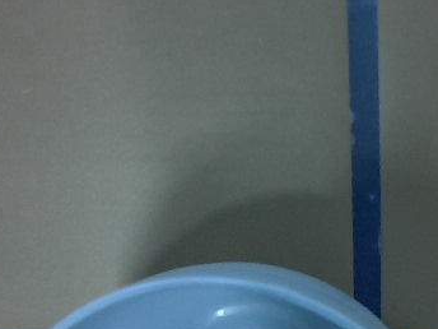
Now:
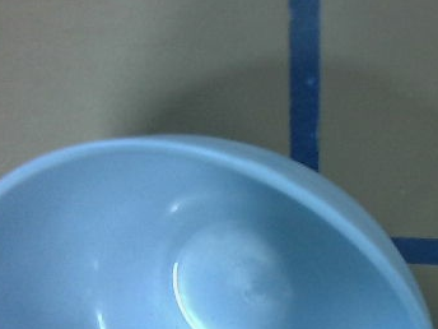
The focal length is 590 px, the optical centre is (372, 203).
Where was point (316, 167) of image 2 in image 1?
[377, 275]
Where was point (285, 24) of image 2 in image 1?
[348, 147]
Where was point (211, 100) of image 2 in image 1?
[278, 217]
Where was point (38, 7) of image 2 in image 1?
[117, 139]
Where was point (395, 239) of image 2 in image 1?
out of view
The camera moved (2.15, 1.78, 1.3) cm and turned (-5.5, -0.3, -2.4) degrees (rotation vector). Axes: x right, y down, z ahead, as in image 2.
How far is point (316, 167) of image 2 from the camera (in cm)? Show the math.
Match in image 1: (377, 275)
Lens distortion: small
Corrected for the turn = (377, 275) rotated by (5.5, 0.3, 2.4) degrees = (378, 218)
Shift in x = 378 - 316 = 62 px
Pixels from centre = 378 - 372 = 6 px
Depth = (focal length × move right - pixels from centre × move ahead) / shift = (590 × 2.15 - 6 × 1.3) / 62 = (1268.5 - 7.8) / 62 = 1260.7 / 62 = 20.3 cm
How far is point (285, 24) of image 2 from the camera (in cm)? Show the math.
Match in image 1: (348, 147)
Lens distortion: small
Corrected for the turn = (348, 147) rotated by (5.5, 0.3, 2.4) degrees = (354, 88)
Shift in x = 354 - 285 = 69 px
Pixels from centre = 354 - 372 = -18 px
Depth = (focal length × move right - pixels from centre × move ahead) / shift = (590 × 2.15 - (-18) × 1.3) / 69 = (1268.5 - (-23.4)) / 69 = 1291.9 / 69 = 18.7 cm
